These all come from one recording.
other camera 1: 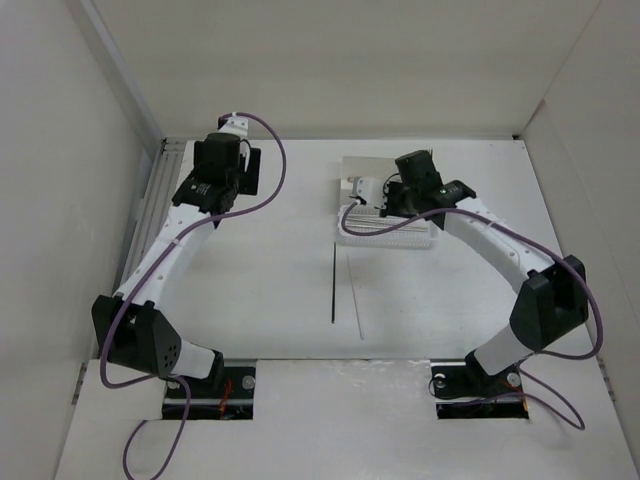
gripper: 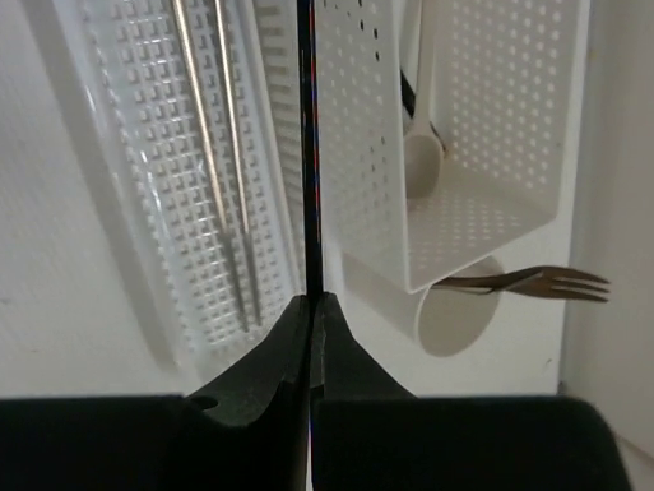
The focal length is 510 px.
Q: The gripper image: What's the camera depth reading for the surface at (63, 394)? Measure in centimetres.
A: 28.3
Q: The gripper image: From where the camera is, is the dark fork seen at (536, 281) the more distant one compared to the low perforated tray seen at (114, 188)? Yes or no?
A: Yes.
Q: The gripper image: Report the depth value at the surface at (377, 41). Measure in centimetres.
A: 20.3
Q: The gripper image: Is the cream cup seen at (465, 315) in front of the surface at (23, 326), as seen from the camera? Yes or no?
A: No.
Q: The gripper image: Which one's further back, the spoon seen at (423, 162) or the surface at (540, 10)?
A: spoon seen at (423, 162)
